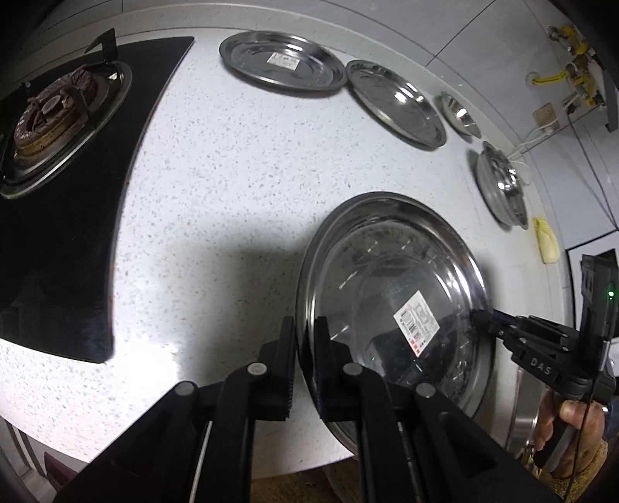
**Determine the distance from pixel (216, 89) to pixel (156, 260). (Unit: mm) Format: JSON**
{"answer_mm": 187}

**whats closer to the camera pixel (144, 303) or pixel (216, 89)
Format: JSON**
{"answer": "pixel (144, 303)"}

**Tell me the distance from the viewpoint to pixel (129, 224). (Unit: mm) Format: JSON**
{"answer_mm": 133}

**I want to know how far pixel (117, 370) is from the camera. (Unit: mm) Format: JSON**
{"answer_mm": 106}

